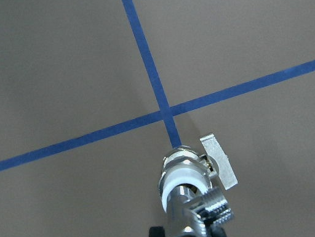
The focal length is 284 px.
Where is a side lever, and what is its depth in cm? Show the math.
Position in the image: (219, 161)
Edges: (207, 136), (233, 186)
Span in the image = √((233 - 207)² + (186 - 136)²) = 56 px
Physical span ≈ 4.8 cm
Depth = focal length × physical span / span in the image = 284 × 4.8 / 56 = 24.3 cm
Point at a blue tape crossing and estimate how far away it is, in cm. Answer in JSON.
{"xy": [164, 108], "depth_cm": 28.7}
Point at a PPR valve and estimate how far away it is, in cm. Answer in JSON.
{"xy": [181, 179], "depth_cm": 20.1}
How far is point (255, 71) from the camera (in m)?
0.278
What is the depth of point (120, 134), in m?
0.291
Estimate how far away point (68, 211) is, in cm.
29.9
